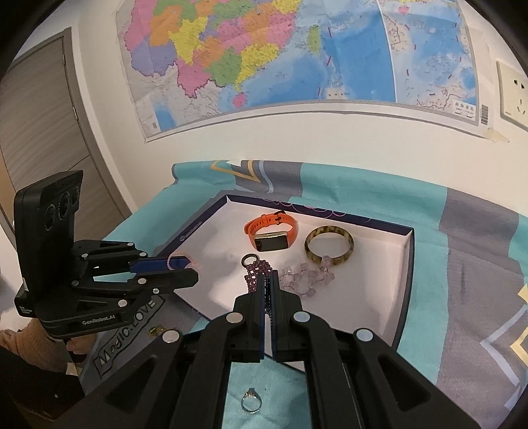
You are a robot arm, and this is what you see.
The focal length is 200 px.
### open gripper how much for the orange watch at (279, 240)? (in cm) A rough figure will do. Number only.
6

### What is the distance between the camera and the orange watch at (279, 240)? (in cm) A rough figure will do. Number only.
25

